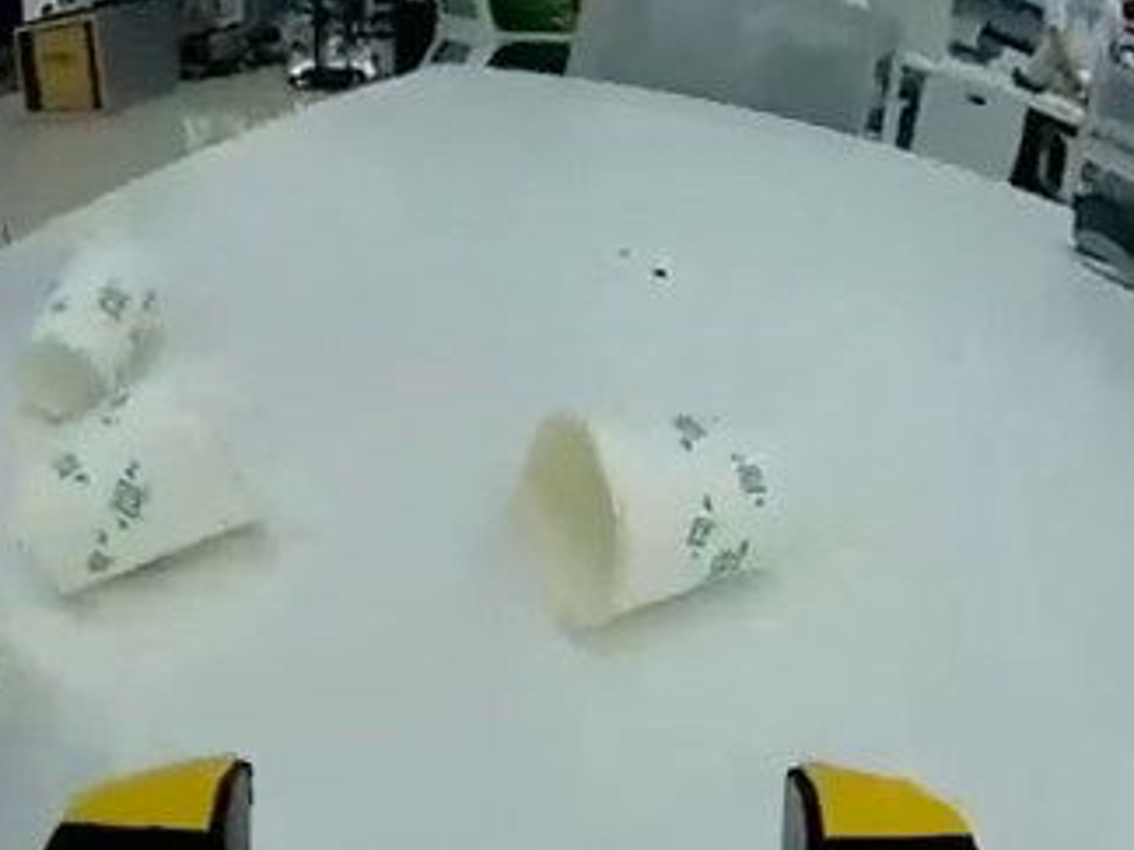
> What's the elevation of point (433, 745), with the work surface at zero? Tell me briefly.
It's 0mm up.
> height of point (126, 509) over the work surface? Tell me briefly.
Its height is 42mm.
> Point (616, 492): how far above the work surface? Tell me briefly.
It's 63mm up.
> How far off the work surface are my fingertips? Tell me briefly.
The drop is 86mm.
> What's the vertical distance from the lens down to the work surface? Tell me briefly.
The camera is at 207mm.
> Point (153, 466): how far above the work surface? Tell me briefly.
Its height is 52mm.
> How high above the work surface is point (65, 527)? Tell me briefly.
Its height is 41mm.
